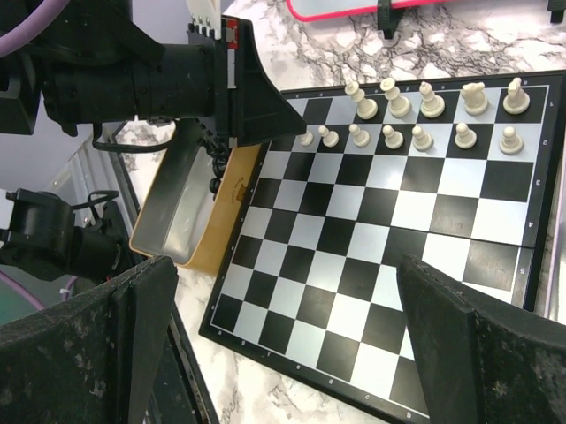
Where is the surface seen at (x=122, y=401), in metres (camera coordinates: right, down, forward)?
(-0.044, 0.052, 0.105)

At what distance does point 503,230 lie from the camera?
26.5 cm

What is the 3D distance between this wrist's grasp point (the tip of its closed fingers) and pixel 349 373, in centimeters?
18.5

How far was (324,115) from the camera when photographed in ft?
1.299

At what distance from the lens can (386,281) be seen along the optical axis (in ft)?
0.987

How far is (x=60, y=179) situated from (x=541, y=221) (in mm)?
751

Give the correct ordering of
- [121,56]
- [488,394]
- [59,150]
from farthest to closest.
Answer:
[59,150] > [121,56] > [488,394]

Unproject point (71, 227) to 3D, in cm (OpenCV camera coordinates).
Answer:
(-25.3, 1.9, 46.7)

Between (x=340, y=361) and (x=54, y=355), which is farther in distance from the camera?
(x=340, y=361)

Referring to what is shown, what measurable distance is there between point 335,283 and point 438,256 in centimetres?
8.7

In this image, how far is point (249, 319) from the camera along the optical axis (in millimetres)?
362

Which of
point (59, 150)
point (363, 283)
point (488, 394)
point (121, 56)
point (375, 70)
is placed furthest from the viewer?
point (59, 150)

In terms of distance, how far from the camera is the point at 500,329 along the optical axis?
0.239 ft

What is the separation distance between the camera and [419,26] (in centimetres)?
38.7

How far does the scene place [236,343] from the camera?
362mm

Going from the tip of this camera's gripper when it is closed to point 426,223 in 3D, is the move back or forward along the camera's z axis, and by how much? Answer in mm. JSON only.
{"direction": "forward", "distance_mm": 149}

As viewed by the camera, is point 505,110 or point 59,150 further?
point 59,150

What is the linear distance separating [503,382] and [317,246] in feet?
0.911

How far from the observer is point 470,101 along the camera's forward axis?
0.963ft

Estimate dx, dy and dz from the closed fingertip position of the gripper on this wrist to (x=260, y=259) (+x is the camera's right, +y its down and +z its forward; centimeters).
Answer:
(-2.3, 2.7, 23.0)

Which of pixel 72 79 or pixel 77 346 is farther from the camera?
pixel 72 79

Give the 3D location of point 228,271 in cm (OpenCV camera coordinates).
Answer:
(-5.5, 6.1, 39.8)

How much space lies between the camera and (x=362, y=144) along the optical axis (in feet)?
1.157

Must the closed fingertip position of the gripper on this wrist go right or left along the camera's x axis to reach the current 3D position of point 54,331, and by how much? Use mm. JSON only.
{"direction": "left", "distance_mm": 47}

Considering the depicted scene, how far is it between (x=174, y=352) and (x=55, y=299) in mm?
273

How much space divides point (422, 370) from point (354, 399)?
0.190 meters

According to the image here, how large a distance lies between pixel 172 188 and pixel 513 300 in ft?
1.282
